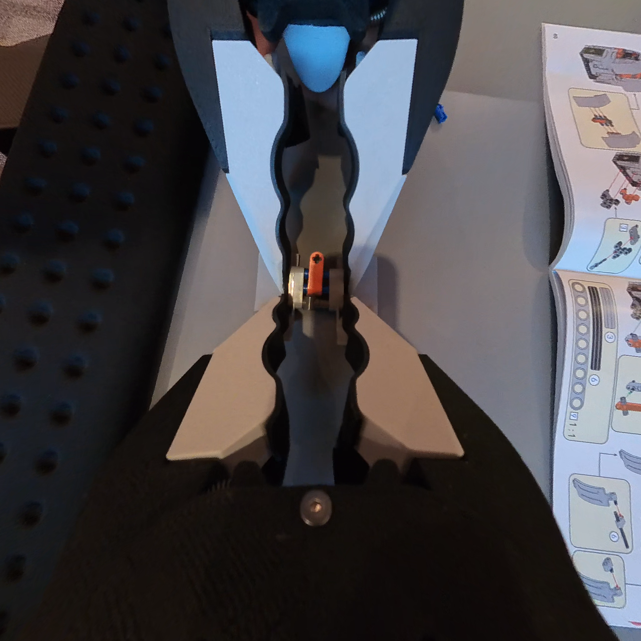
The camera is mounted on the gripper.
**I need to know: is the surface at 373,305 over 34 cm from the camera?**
No

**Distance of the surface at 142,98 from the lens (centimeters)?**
15 cm

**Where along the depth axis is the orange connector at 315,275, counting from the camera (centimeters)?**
14 cm

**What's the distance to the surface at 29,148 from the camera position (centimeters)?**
14 cm

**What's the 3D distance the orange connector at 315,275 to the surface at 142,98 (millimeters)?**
141 mm

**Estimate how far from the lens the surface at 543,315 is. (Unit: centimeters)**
16 cm

